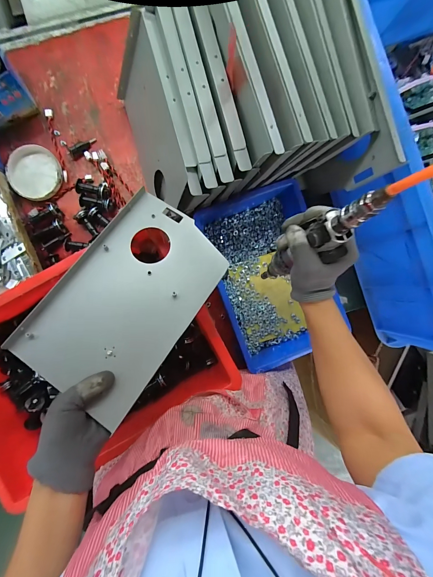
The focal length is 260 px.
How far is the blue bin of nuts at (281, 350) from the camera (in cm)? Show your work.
Edges: (246, 193), (298, 358)
Physical span ≈ 32.2 cm
Apparent span = √((298 - 246)² + (358 - 193)²) = 173 px
Depth = focal length · physical span / apparent span = 260 · 32.2 / 173 = 48.4 cm
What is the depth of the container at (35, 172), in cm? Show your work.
Edges: (5, 172), (63, 172)
Physical span ≈ 11.4 cm
Apparent span = 63 - 5 = 58 px
Depth = focal length · physical span / apparent span = 260 · 11.4 / 58 = 51.1 cm
